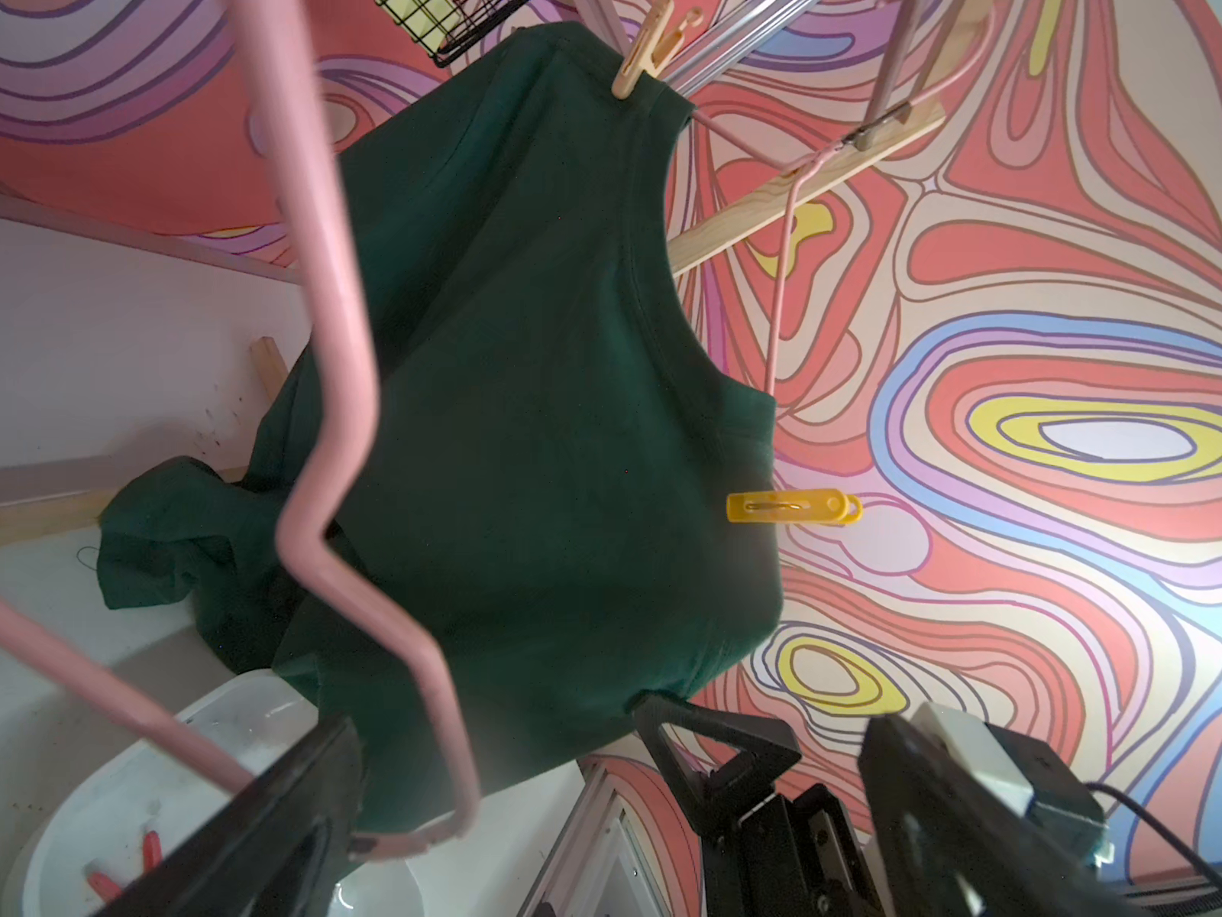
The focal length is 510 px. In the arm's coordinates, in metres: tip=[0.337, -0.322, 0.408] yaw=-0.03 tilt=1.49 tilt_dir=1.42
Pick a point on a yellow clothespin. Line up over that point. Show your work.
Yellow clothespin: at (796, 506)
Where the gripper would land: left of the image
Offset right in the image ≈ 0.083 m
Offset up in the image ≈ 0.119 m
Image right, in the arm's axes = (cos(yaw), sin(yaw)) = (cos(-0.03), sin(-0.03)) = (1.000, -0.030)
Image up, in the arm's axes = (-sin(yaw), cos(yaw)) = (0.030, 1.000)
Move = offset right * image right + offset up * image up = 0.083 * (1.000, -0.030) + 0.119 * (0.030, 1.000) = (0.087, 0.117) m
Goal = tip + move = (0.337, -0.322) + (0.087, 0.117) = (0.424, -0.205) m
Distance to move = sqrt(0.087^2 + 0.117^2) = 0.146 m
Lined up to begin with (within 0.02 m)? 0.146 >= 0.02, so no
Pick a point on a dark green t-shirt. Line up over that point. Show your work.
Dark green t-shirt: at (544, 399)
Where the gripper would land: left of the image
Offset right in the image ≈ 0.027 m
Offset up in the image ≈ 0.218 m
Image right, in the arm's axes = (cos(yaw), sin(yaw)) = (cos(-0.03), sin(-0.03)) = (1.000, -0.030)
Image up, in the arm's axes = (-sin(yaw), cos(yaw)) = (0.030, 1.000)
Move = offset right * image right + offset up * image up = 0.027 * (1.000, -0.030) + 0.218 * (0.030, 1.000) = (0.034, 0.217) m
Goal = tip + move = (0.337, -0.322) + (0.034, 0.217) = (0.371, -0.105) m
Distance to move = sqrt(0.034^2 + 0.217^2) = 0.220 m
Lined up to begin with (within 0.02 m)? 0.220 >= 0.02, so no
